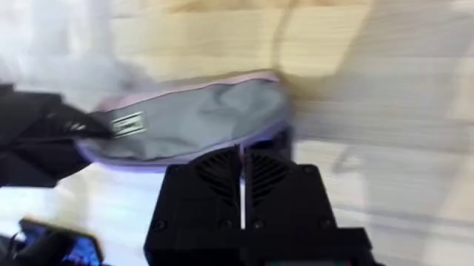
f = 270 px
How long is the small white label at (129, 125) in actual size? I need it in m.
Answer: around 0.033 m
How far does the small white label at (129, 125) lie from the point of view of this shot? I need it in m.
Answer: around 0.278 m
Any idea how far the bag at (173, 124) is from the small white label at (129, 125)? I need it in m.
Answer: around 0.050 m
